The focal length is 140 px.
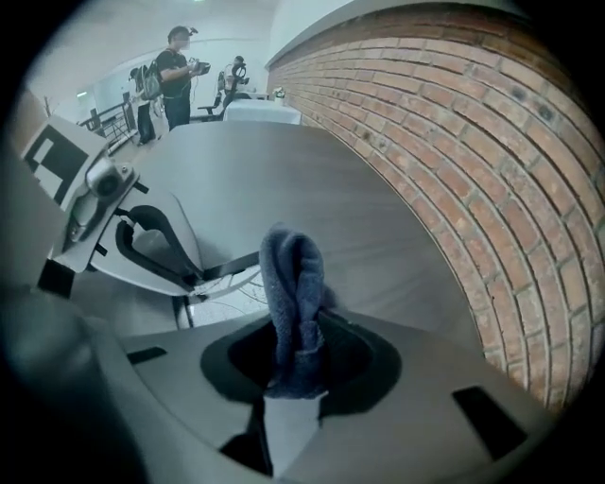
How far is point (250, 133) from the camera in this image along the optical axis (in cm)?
44.9

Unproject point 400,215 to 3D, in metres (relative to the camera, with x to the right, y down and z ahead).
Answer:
(0.264, -0.065, 0.336)

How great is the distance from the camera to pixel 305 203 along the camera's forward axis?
0.895ft

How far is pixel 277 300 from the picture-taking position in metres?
0.088

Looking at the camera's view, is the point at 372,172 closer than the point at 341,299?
No

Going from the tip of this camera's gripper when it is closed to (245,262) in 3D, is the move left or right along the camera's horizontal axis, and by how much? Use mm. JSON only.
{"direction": "left", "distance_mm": 64}

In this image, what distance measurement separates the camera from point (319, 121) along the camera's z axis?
74.6 centimetres

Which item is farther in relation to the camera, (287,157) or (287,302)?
(287,157)

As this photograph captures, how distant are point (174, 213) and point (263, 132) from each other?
53.5cm

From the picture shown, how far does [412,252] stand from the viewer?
264 millimetres

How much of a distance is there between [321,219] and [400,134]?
42.5 cm

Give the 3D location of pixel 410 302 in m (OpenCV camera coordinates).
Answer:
(0.184, 0.108, 0.195)

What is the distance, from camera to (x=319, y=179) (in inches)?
13.32

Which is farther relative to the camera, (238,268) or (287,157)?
(287,157)

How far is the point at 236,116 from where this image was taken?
2.735ft

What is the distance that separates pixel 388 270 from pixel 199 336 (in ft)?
0.948

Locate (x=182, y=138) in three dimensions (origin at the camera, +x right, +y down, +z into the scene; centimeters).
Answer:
(-43.9, -37.3, 36.9)

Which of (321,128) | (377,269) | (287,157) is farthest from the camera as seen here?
(321,128)

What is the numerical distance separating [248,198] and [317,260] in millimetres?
202

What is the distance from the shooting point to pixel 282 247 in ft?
0.338

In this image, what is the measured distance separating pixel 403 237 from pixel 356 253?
15.0cm

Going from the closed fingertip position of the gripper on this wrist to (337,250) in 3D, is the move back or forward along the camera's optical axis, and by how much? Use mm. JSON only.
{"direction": "forward", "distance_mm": 118}

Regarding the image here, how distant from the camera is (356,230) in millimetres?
262

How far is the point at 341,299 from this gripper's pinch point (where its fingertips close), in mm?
100

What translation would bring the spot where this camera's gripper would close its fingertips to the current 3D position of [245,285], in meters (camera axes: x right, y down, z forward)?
(-0.059, 0.002, 0.050)

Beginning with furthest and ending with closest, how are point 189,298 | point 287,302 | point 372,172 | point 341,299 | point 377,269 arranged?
point 372,172
point 377,269
point 341,299
point 189,298
point 287,302

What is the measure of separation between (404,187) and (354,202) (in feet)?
0.764
